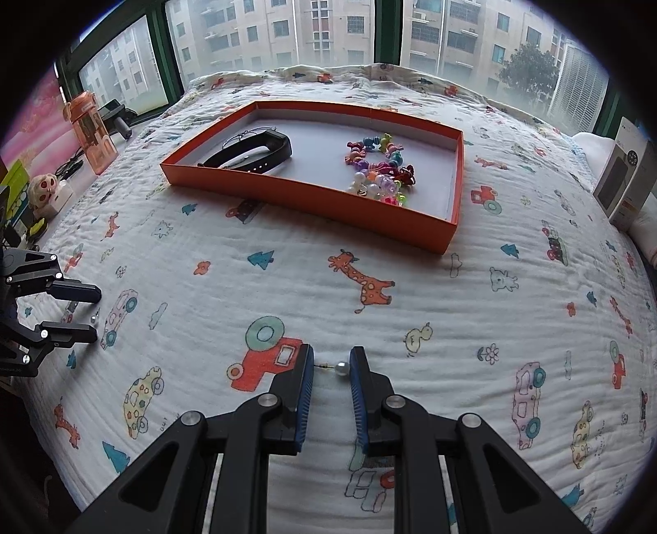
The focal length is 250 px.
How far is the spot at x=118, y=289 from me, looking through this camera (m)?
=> 0.160m.
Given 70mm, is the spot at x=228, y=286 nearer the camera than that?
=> No.
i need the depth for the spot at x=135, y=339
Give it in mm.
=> 136mm.
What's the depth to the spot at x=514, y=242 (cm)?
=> 17.2cm.
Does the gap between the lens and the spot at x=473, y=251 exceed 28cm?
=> No.
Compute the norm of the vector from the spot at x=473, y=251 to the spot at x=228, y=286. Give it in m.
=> 0.178m.
